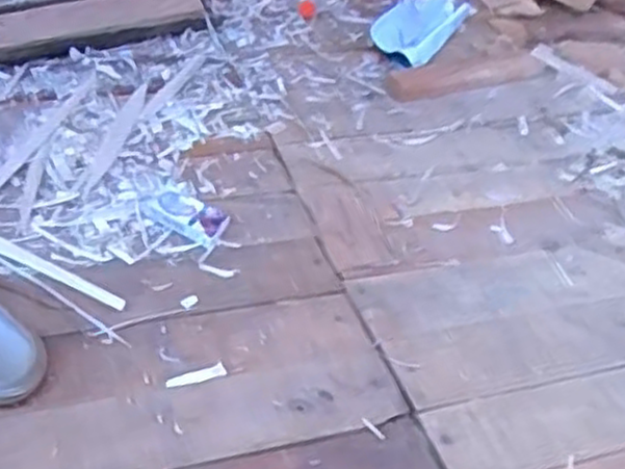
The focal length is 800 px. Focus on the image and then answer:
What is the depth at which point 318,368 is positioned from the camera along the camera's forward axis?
873mm

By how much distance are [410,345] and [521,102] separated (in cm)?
54.1

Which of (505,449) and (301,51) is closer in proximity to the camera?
(505,449)

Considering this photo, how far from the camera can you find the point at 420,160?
1.16 meters

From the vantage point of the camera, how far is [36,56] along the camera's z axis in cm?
111.7

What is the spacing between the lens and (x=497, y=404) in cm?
90.3

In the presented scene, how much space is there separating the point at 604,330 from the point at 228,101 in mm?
578

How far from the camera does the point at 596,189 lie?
47.28 inches

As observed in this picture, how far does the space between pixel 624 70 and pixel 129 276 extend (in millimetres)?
957

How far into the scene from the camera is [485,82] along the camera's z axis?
1322 mm

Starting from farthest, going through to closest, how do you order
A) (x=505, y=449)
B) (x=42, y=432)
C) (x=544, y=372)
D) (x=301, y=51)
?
(x=301, y=51), (x=544, y=372), (x=505, y=449), (x=42, y=432)

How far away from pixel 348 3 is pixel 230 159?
1.629 feet

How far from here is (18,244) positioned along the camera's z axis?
0.89 meters

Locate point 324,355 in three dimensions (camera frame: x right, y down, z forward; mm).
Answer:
(11, 132, 891)

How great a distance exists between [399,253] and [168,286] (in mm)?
296

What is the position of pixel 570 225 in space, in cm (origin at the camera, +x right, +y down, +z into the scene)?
(34.2, -1.4, 114.4)

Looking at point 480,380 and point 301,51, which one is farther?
point 301,51

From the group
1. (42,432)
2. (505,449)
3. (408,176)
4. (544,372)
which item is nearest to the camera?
(42,432)

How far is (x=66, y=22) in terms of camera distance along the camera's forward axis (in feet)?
3.76

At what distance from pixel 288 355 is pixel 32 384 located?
275 millimetres

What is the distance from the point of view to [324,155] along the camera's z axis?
3.678ft

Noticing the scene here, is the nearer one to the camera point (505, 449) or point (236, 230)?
point (505, 449)

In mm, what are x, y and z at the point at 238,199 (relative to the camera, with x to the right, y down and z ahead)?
(-97, -46, 1033)
